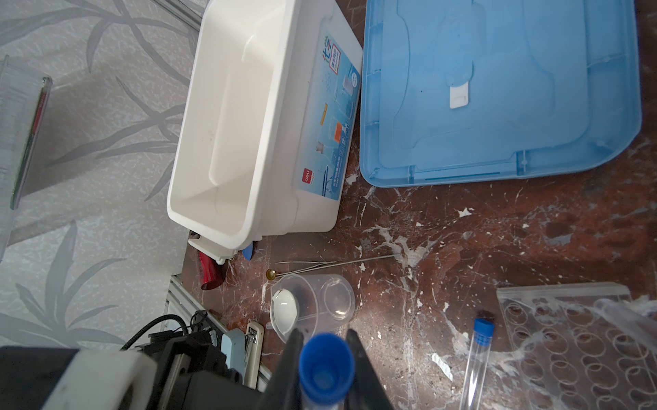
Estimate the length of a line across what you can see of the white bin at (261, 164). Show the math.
True size ≈ 26.1 cm
Opposite edges: (184, 113), (349, 142)
Apparent size = √((349 - 184)² + (142 - 113)²) = 168 px
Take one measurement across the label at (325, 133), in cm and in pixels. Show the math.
True size ≈ 18.1 cm
Opposite edges: (315, 193), (341, 50)
Apparent size = √((341 - 315)² + (193 - 50)²) = 145 px
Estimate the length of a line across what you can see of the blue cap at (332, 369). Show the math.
True size ≈ 1.6 cm
Opposite edges: (298, 369), (354, 369)
Apparent size = 354 - 298 = 56 px
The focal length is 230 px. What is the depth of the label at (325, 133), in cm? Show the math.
Depth = focal length · true size / apparent size = 230 · 18.1 / 145 = 28.7 cm
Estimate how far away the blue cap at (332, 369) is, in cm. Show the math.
Depth = focal length · true size / apparent size = 230 · 1.6 / 56 = 6.6 cm
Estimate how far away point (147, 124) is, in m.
0.652
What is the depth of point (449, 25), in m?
0.286
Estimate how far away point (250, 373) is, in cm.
42.2
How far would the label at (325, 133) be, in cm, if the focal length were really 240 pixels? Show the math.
Depth = focal length · true size / apparent size = 240 · 18.1 / 145 = 30.0 cm
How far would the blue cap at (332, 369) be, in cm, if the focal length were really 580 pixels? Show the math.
Depth = focal length · true size / apparent size = 580 · 1.6 / 56 = 16.6 cm
